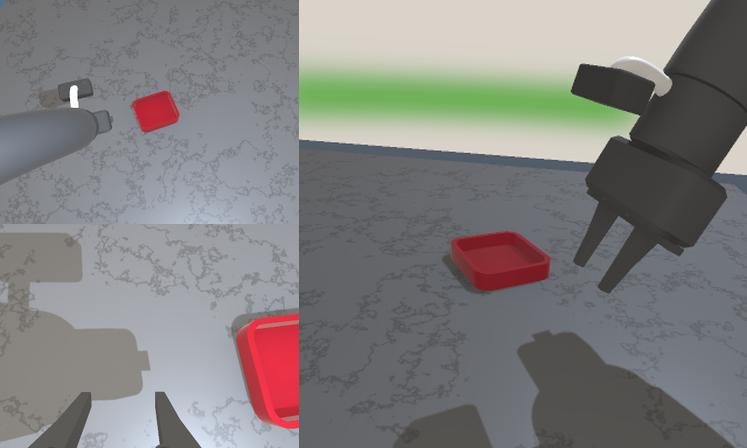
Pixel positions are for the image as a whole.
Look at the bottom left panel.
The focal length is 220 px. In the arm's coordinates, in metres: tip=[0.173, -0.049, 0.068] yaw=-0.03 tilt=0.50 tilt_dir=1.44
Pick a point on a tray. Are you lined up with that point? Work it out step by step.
Tray: pixel (298, 368)
Where the gripper would land: (124, 396)
Offset right in the picture: about 0.162 m
Offset up in the picture: about 0.025 m
Picture right, in the arm's axes = (cos(yaw), sin(yaw)) = (cos(-0.03), sin(-0.03)) = (1.000, -0.030)
Picture up, in the arm's axes = (-sin(yaw), cos(yaw)) = (0.030, 1.000)
Move = offset right * picture right + offset up * picture up = 0.162 * (1.000, -0.030) + 0.025 * (0.030, 1.000) = (0.163, 0.020) m
Target = tip + move = (0.173, -0.049) + (0.163, 0.020) = (0.336, -0.029) m
Distance to move = sqrt(0.163^2 + 0.020^2) = 0.164 m
Lined up (within 0.02 m)? 0.164 >= 0.02, so no
